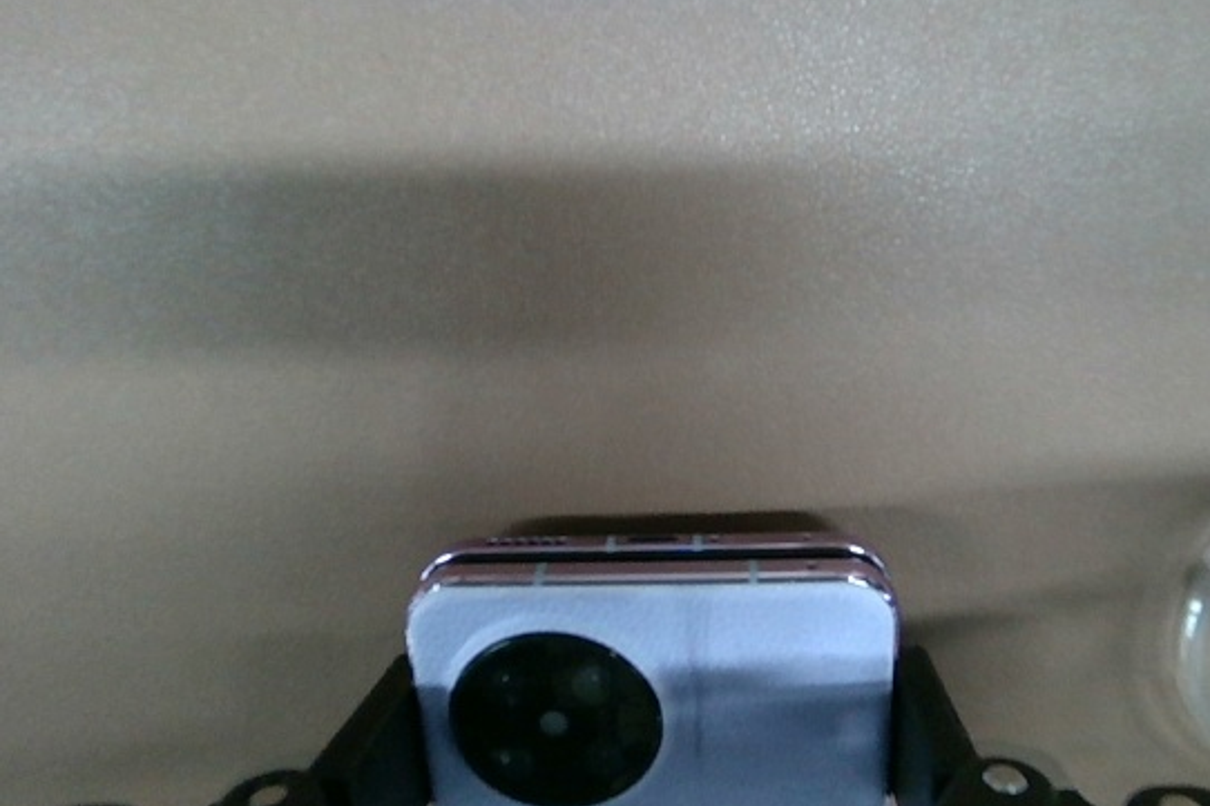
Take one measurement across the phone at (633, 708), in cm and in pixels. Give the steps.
Physical size ≈ 7.0 cm
Edges: (423, 708), (889, 708)
Apparent size = 889 - 423 = 466 px
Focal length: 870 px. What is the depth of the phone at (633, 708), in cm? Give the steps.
Depth = focal length · physical size / apparent size = 870 · 7.0 / 466 = 13.1 cm
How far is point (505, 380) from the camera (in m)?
0.139
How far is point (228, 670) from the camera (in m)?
0.147
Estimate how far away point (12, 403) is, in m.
0.136
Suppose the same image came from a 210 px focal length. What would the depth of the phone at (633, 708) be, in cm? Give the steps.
Depth = focal length · physical size / apparent size = 210 · 7.0 / 466 = 3.2 cm
